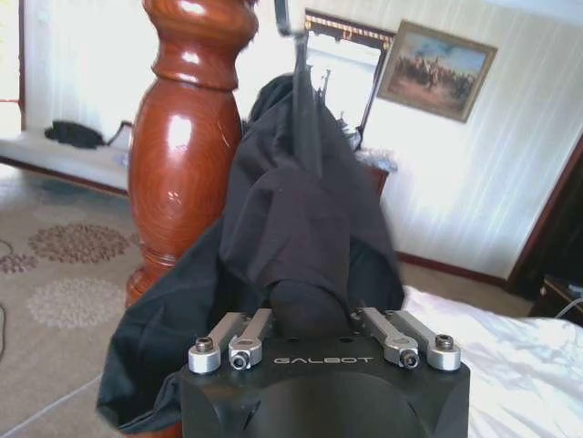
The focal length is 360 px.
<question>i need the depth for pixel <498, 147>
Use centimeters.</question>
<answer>320.4 centimeters</answer>
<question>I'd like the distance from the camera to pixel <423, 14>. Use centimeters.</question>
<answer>290.2 centimeters</answer>
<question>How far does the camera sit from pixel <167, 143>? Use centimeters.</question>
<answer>24.8 centimeters</answer>
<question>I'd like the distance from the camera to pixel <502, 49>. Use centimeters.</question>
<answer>294.8 centimeters</answer>
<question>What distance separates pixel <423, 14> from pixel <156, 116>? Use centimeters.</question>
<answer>332.3 centimeters</answer>
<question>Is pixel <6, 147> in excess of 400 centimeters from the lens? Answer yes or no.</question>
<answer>no</answer>
